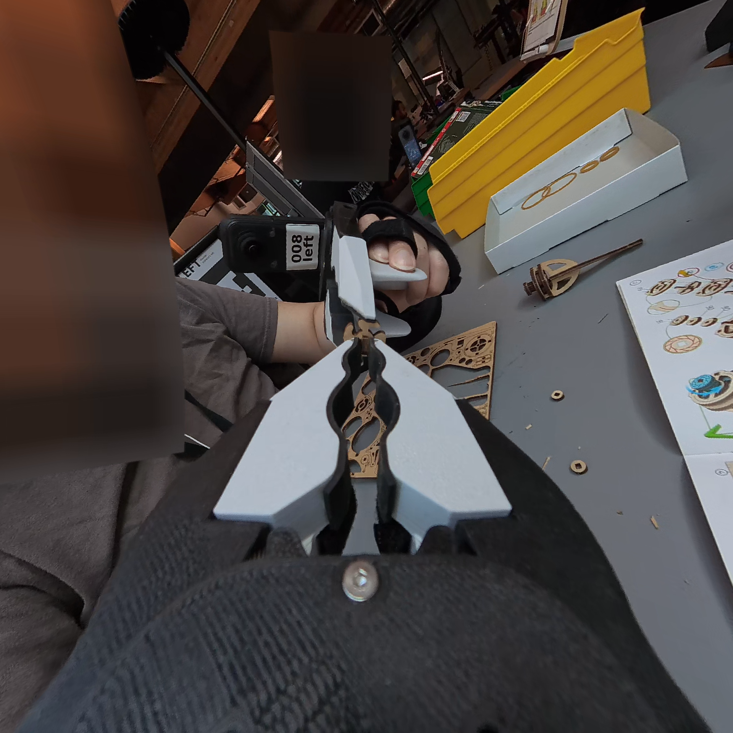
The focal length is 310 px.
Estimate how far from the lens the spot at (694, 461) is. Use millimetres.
141

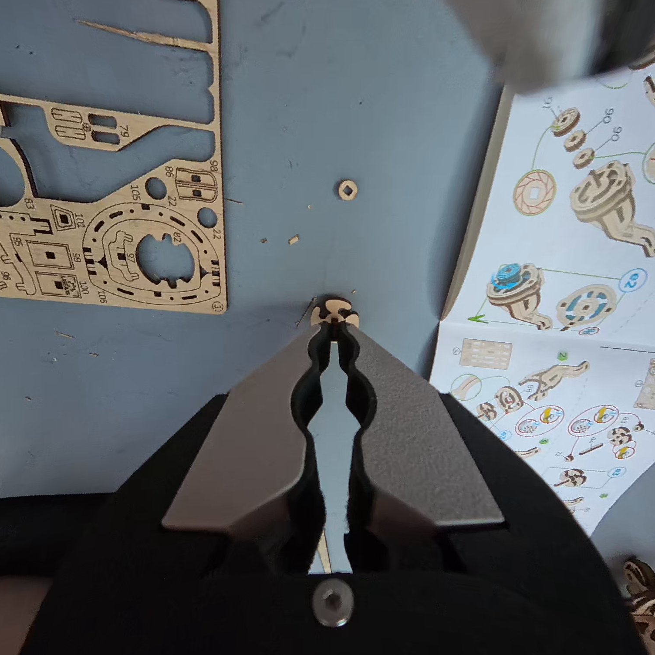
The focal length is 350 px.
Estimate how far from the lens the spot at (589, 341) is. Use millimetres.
163

